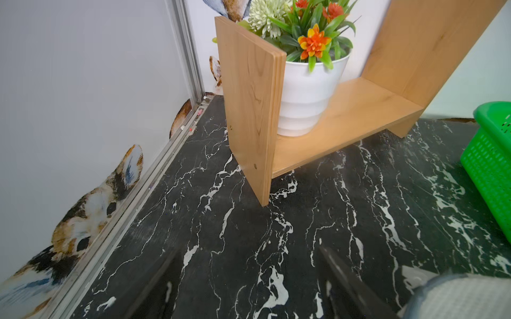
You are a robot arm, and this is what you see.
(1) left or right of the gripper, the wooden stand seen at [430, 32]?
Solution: right
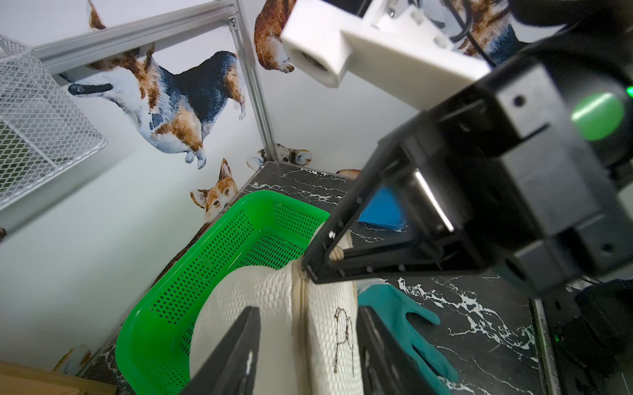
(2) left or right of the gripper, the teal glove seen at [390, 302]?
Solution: right
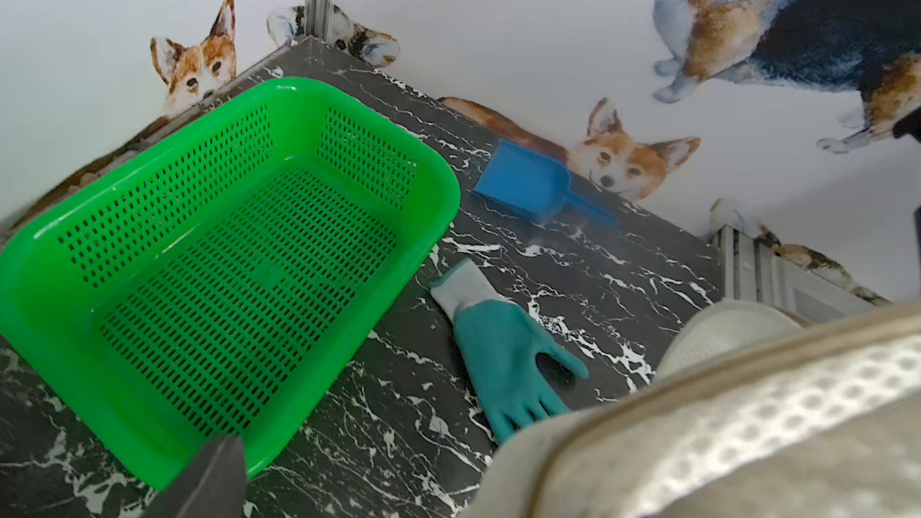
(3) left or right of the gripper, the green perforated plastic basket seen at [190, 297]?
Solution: left
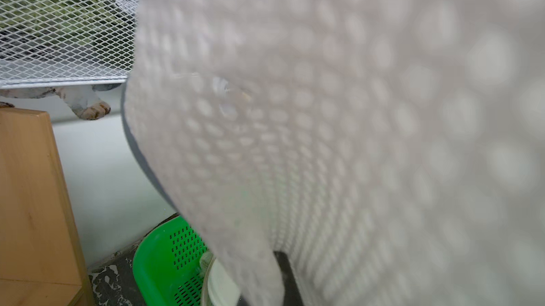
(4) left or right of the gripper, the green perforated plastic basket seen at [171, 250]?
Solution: left
